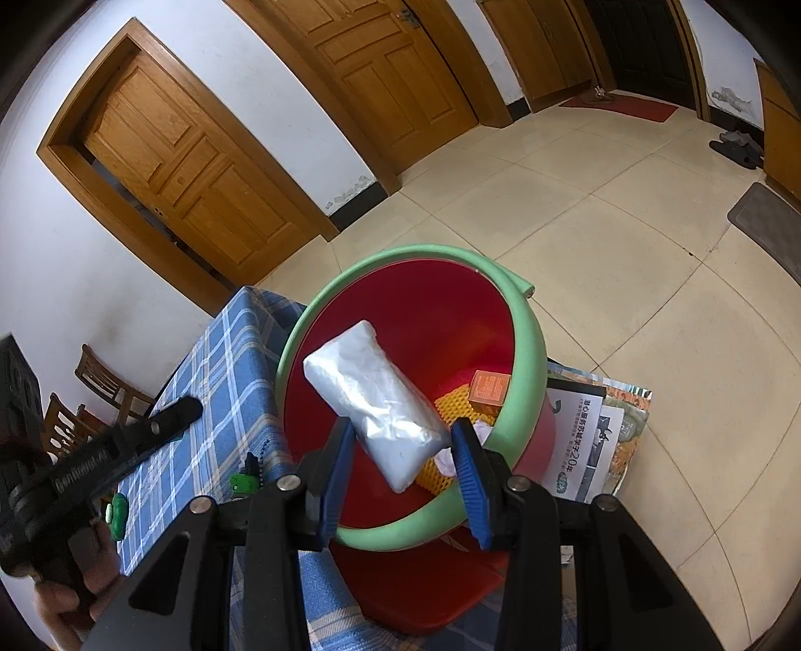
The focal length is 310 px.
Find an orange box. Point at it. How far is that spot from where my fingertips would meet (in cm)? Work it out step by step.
Where the fingertips would meet: at (404, 432), depth: about 12.9 cm
Orange box: at (488, 387), depth: about 36.8 cm
Forward = object depth - fingertip depth = 36.8 - 12.9 = 23.9 cm
Right of the fingertips: about 10.6 cm
Down from the fingertips: about 1.2 cm
Distance = sqrt(forward^2 + right^2 + down^2) = sqrt(23.9^2 + 10.6^2 + 1.2^2) = 26.2 cm
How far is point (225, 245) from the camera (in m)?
1.733
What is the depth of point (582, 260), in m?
0.766
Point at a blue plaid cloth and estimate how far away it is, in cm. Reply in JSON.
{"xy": [229, 369], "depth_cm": 29.1}
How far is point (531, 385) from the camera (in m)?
0.144
